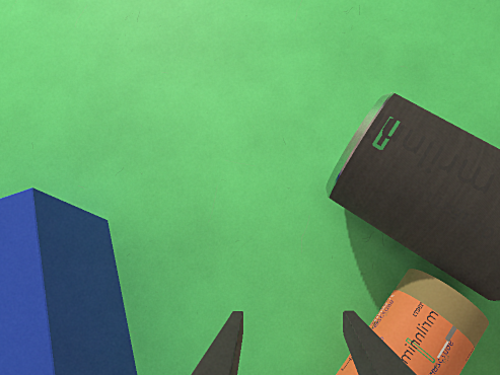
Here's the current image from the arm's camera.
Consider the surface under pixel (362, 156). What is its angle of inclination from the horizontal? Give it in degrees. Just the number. 31
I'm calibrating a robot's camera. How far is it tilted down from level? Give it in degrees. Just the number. 72
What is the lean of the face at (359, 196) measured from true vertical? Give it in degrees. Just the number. 26
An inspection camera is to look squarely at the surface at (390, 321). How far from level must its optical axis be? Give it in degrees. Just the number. 35
